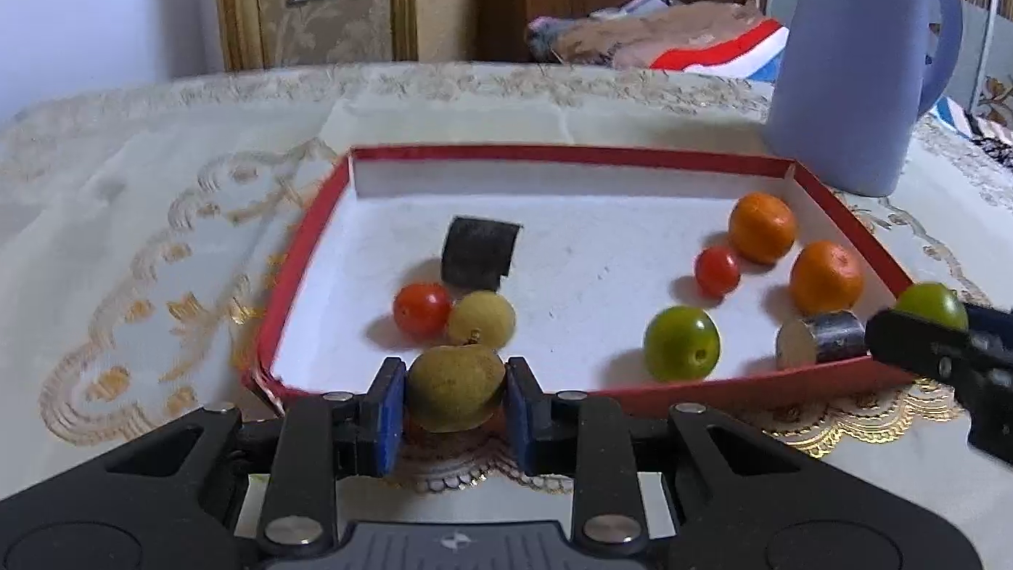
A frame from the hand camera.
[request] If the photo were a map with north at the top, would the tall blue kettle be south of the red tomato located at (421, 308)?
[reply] no
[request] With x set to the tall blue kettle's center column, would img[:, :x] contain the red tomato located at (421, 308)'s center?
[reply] yes
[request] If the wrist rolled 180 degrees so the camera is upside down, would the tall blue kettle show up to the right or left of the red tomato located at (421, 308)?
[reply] left
